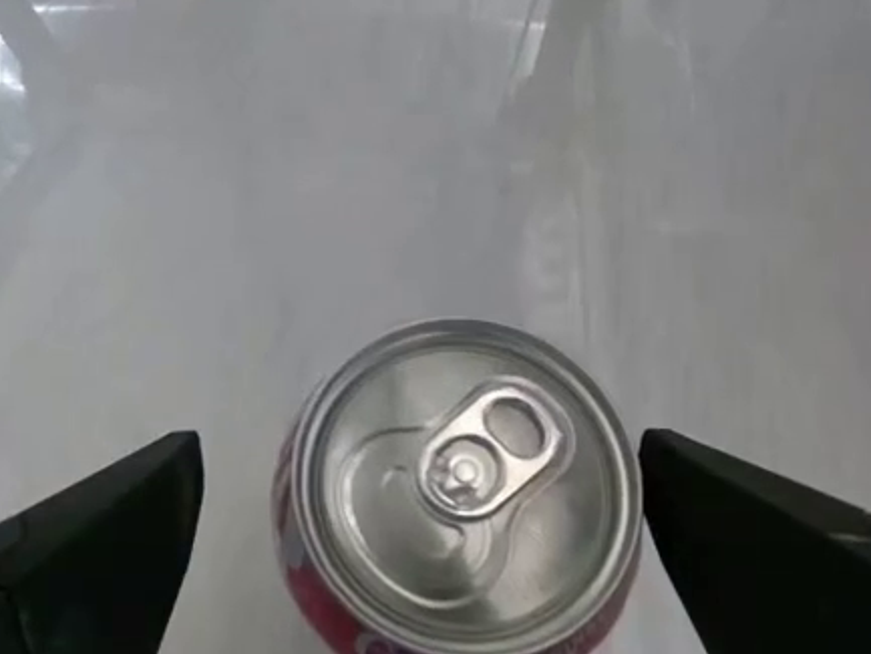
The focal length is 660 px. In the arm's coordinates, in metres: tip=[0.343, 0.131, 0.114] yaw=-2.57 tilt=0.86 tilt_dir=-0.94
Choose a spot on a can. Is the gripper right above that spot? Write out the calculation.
Can: at (461, 496)
Spot straight below the gripper: (431, 470)
Offset right in the picture ≈ 0.004 m
Offset up in the picture ≈ -0.007 m
Picture right, in the arm's axes = (cos(yaw), sin(yaw)) = (cos(-2.57), sin(-2.57)) = (-0.841, -0.541)
Picture up, in the arm's axes = (-sin(yaw), cos(yaw)) = (0.541, -0.841)
Move = offset right × picture right + offset up × picture up = 0.004 × (-0.841, -0.541) + (-0.007) × (0.541, -0.841) = (-0.007, 0.004) m
Goal = tip + move = (0.343, 0.131) + (-0.007, 0.004) = (0.336, 0.135) m
Length of the move = √((-0.007)² + 0.004²) = 0.008 m
Lined up (within 0.02 m)? 0.008 < 0.02, so yes
